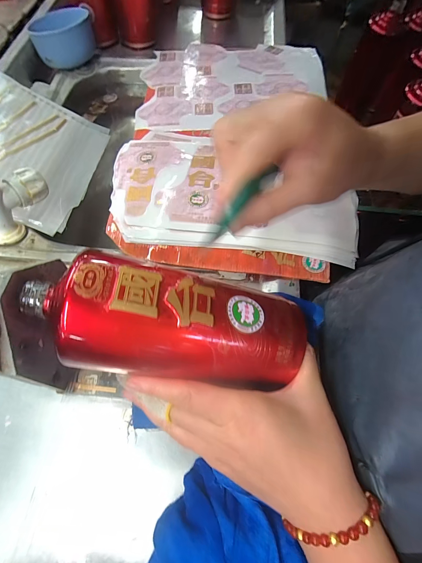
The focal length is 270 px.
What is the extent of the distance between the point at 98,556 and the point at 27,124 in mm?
548

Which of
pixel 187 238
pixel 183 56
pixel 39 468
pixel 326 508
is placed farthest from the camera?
pixel 183 56

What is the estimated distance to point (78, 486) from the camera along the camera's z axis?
0.703ft

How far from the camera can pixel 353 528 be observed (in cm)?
15.0

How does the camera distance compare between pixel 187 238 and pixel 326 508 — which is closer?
pixel 326 508

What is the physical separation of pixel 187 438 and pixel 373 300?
18.4cm

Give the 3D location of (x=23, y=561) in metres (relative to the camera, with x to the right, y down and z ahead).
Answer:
(-0.149, 0.224, 0.178)

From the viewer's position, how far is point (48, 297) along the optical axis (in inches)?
7.10

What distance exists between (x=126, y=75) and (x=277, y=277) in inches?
19.62

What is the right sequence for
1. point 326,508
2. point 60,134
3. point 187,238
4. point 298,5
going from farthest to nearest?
point 298,5 > point 60,134 > point 187,238 > point 326,508

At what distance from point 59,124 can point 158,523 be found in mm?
558

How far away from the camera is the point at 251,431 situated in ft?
0.528

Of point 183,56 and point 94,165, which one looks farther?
point 183,56

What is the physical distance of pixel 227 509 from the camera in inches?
7.35

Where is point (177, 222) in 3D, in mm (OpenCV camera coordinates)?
(-45, -68, 345)

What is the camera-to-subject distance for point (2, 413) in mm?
231

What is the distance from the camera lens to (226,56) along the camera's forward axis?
55.4 cm

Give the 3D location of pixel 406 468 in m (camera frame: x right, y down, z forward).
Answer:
(0.116, 0.114, 0.159)

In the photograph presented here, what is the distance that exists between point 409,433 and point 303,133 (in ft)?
0.630

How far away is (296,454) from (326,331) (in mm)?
135

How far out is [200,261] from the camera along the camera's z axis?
32.6 centimetres

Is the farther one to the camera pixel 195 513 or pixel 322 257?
pixel 322 257

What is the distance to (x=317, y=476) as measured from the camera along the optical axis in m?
0.159
